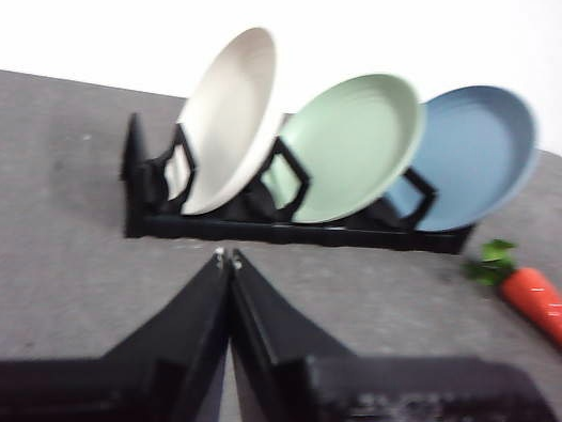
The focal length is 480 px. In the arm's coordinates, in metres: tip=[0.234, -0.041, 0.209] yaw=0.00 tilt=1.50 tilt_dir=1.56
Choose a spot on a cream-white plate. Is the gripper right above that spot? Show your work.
Cream-white plate: at (232, 120)
Where the gripper would land: below the image
Gap right in the image ≈ 0.024 m
Gap up in the image ≈ 0.369 m
Image right, in the arm's axes = (cos(yaw), sin(yaw)) = (cos(0.00), sin(0.00)) = (1.000, 0.000)
Image up, in the arm's axes = (-sin(yaw), cos(yaw)) = (0.000, 1.000)
Move = gap right × image right + gap up × image up = 0.024 × (1.000, 0.000) + 0.369 × (0.000, 1.000) = (0.024, 0.369) m
Goal = tip + move = (0.234, -0.041) + (0.024, 0.369) = (0.258, 0.328) m
Length of the move = √(0.024² + 0.369²) = 0.370 m
Lined up (within 0.02 m)? 0.370 ≥ 0.02, so no
